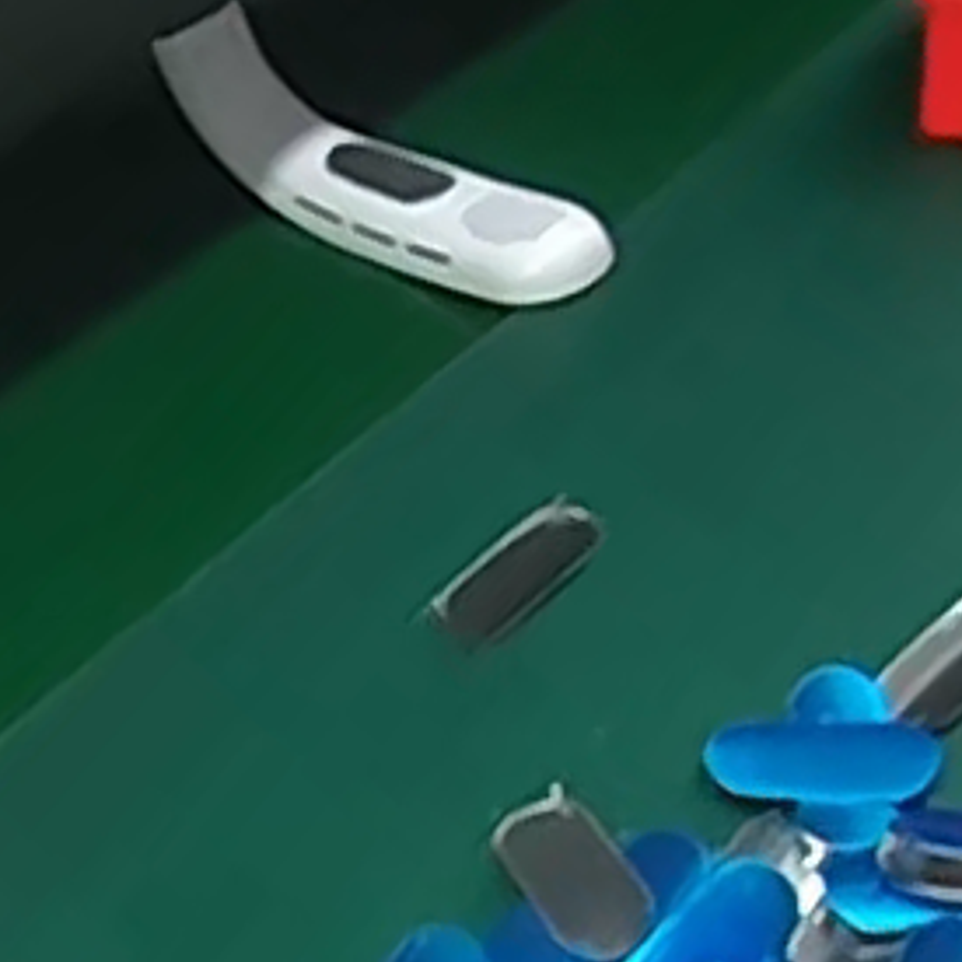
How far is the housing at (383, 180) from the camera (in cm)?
74.6
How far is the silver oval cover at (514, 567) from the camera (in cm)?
59.8
